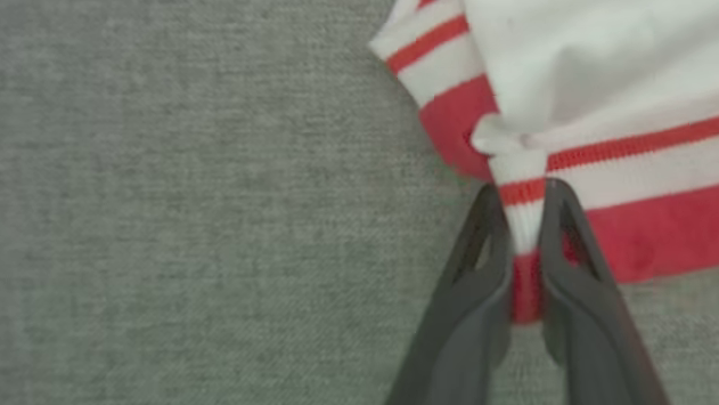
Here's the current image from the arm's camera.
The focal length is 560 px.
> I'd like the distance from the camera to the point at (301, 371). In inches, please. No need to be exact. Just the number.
4
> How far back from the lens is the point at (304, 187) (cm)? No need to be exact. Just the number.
11
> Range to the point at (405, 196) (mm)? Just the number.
109
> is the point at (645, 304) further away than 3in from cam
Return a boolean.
true
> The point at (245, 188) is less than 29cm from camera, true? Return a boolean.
true
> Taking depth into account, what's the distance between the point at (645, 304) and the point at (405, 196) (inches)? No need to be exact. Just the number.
2
